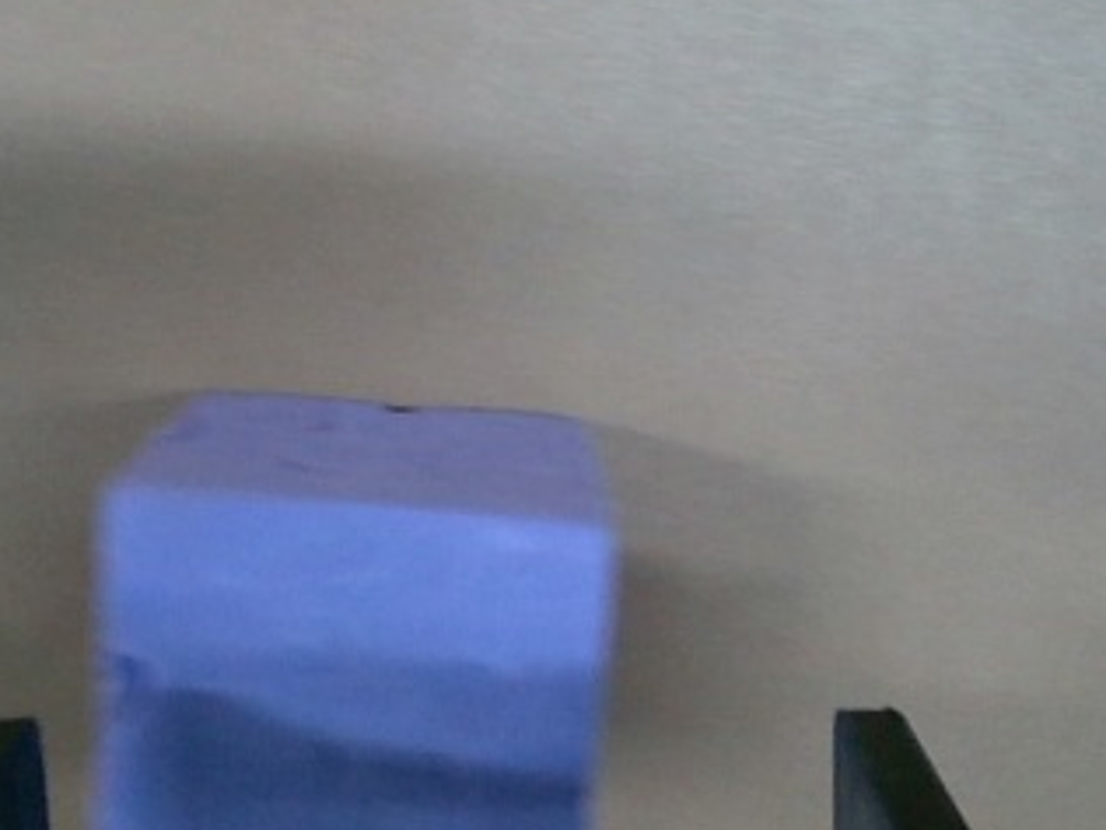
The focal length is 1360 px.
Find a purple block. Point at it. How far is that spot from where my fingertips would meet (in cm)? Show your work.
Where the fingertips would meet: pixel (444, 733), depth ≈ 16.4 cm
Purple block: pixel (358, 600), depth ≈ 15.2 cm
Ahead = object depth - fingertip depth = 15.2 - 16.4 = -1.2 cm
Right of the fingertips ≈ -0.9 cm
Down from the fingertips ≈ -1.9 cm
Straight-line distance = √(ahead² + right² + down²) = √((-1.2)² + (-0.9)² + (-1.9)²) = 2.4 cm
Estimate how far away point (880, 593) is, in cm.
21.5
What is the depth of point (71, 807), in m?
0.21
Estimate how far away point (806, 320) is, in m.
0.21
